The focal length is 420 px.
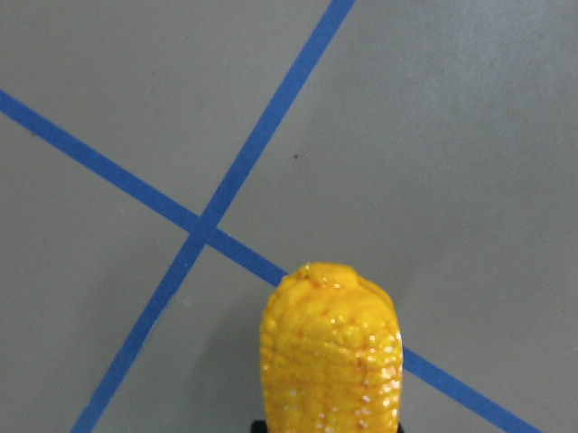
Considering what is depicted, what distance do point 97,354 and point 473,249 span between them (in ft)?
0.68

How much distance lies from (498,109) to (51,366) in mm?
270

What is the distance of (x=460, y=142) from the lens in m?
0.21

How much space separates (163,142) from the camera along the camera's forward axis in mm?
216

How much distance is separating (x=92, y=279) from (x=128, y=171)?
0.200 ft

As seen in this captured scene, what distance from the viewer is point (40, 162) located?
0.22 meters

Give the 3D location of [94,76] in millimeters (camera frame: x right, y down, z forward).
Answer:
(-101, -72, 215)

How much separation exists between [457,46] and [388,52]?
33mm

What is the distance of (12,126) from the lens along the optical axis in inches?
8.66

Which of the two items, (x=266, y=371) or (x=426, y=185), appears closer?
(x=266, y=371)

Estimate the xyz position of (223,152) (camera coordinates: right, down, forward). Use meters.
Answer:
(-0.034, -0.032, 0.214)

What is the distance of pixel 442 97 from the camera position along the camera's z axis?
0.675ft

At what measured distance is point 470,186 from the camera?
0.21 meters

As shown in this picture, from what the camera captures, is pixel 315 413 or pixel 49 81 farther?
pixel 49 81

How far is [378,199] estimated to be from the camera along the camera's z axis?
21.1 centimetres

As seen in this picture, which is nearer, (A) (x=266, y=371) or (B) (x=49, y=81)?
(A) (x=266, y=371)

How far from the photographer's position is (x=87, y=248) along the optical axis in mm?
222

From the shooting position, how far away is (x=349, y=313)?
5.50 inches

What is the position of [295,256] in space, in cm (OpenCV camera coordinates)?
(0.3, 2.2, 21.5)

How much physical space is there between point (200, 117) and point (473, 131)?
0.449 ft

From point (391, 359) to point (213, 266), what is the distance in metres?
0.11
